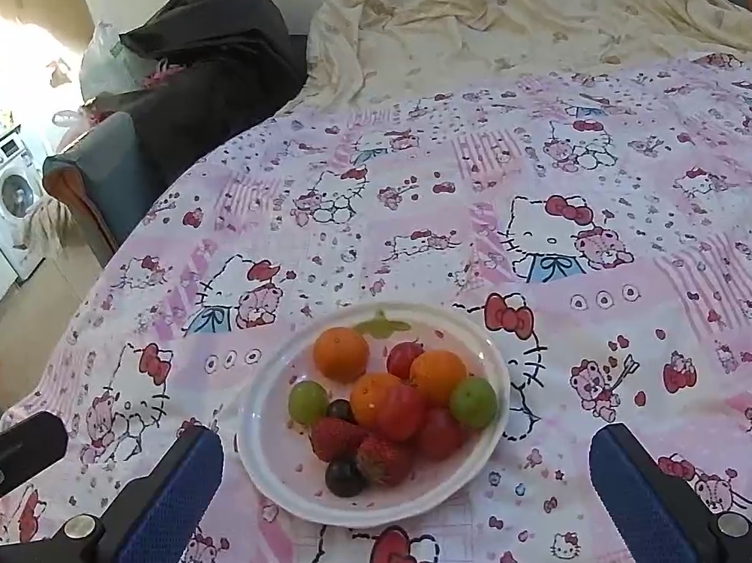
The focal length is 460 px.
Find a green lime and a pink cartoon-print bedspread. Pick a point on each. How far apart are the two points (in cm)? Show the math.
Green lime: at (471, 401), depth ≈ 28.5 cm
Pink cartoon-print bedspread: at (684, 256), depth ≈ 34.4 cm
Gap in the image plane ≈ 22.2 cm
Depth gap = 34.4 - 28.5 = 5.9 cm
Distance = sqrt(gap in the image plane^2 + depth gap^2) = sqrt(22.2^2 + 5.9^2) = 23.0 cm
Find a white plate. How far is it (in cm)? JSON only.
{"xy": [280, 462], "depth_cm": 30.7}
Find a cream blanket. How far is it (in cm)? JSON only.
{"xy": [593, 8], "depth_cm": 107.0}
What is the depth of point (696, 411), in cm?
25.2
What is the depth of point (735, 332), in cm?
27.5
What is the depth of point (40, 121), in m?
2.13
